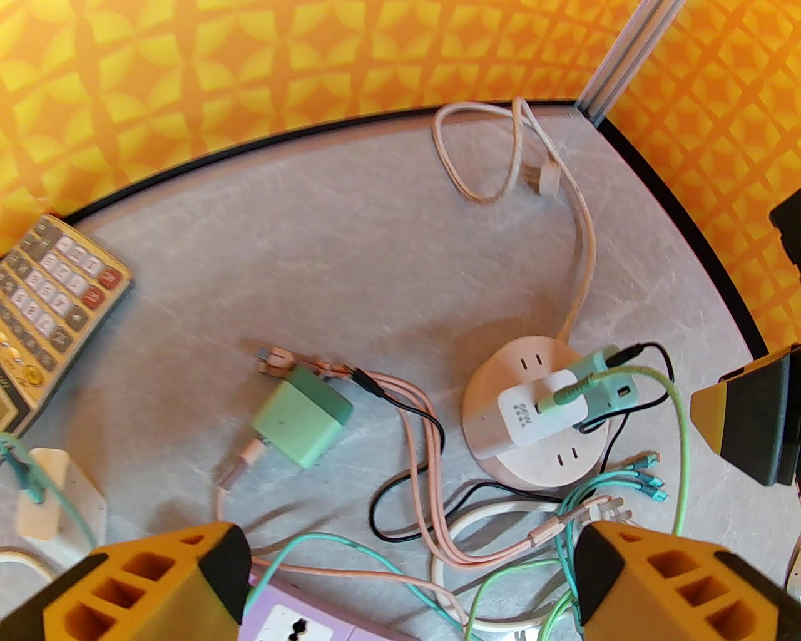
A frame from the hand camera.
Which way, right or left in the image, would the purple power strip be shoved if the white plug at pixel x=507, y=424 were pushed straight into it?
left
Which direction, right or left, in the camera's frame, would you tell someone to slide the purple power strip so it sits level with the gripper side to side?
right
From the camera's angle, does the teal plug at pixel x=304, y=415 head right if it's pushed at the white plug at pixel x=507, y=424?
yes
